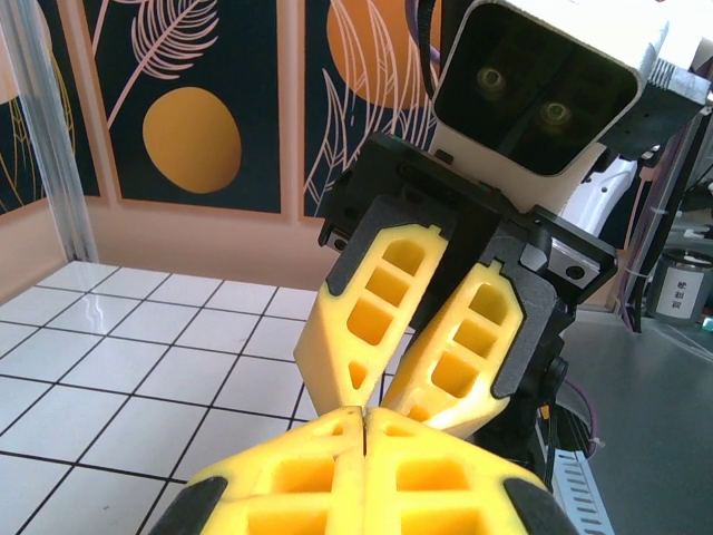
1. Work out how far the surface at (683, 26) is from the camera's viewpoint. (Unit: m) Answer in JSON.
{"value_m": 0.103}
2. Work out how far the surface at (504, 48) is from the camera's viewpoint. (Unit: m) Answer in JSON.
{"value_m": 0.105}
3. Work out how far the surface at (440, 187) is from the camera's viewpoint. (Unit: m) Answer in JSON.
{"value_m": 0.148}
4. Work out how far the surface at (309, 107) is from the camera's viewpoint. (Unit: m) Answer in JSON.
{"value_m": 0.708}
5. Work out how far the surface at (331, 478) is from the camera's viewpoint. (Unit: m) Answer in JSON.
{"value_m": 0.070}
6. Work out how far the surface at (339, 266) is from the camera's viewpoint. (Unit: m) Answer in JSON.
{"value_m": 0.126}
